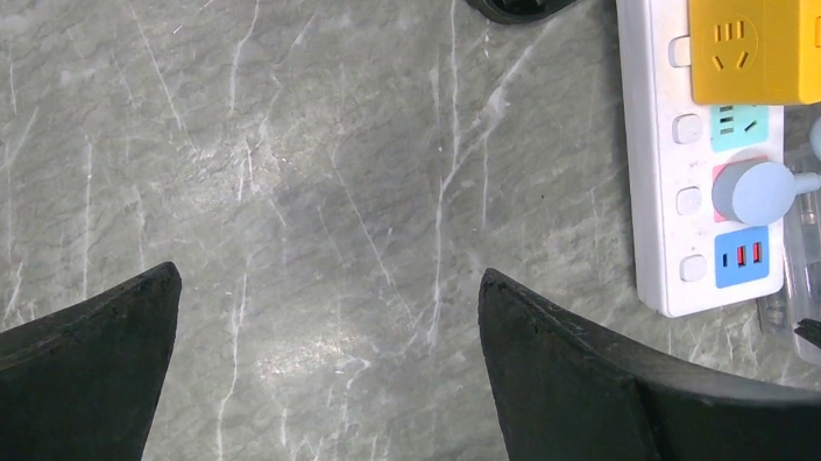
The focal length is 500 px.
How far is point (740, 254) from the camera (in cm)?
29.8
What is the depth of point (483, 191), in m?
0.332
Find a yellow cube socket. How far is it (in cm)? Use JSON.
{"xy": [763, 58], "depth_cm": 22.9}
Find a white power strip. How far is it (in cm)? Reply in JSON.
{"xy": [708, 260], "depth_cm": 29.7}
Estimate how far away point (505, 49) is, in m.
0.321
